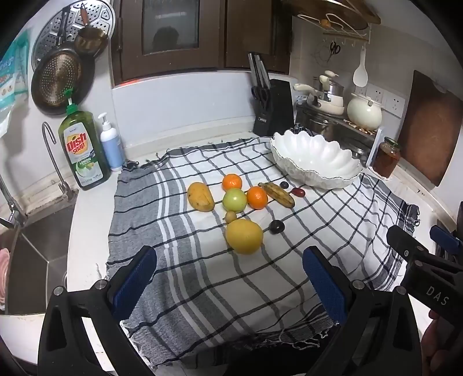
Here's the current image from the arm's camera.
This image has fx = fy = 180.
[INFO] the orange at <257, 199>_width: 0.040m
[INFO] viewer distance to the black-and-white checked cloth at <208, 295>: 0.230m
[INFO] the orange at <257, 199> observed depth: 0.344m
